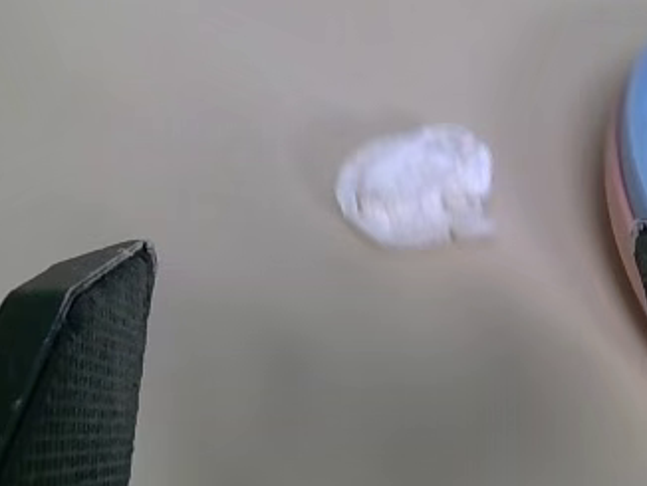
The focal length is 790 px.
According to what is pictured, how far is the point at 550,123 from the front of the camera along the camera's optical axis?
0.850 ft

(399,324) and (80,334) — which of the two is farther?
(399,324)

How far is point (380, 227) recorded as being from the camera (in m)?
0.211

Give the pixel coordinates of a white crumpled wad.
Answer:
(419,183)

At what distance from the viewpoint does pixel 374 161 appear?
214mm

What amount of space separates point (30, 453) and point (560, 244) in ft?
0.628

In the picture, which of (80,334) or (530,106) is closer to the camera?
(80,334)

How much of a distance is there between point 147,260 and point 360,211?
0.382 feet

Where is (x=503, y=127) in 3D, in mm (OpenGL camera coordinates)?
(57, 37, -252)

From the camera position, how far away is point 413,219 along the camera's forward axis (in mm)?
208

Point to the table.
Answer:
[90,40]

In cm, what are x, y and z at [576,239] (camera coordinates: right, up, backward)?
(7.4, 0.1, -23.2)

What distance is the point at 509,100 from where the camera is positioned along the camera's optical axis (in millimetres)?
260

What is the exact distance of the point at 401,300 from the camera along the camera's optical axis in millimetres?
204

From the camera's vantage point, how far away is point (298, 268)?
0.658ft

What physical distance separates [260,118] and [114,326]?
14.9 cm

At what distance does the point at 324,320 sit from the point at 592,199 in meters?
0.103

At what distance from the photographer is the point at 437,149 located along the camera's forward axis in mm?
211
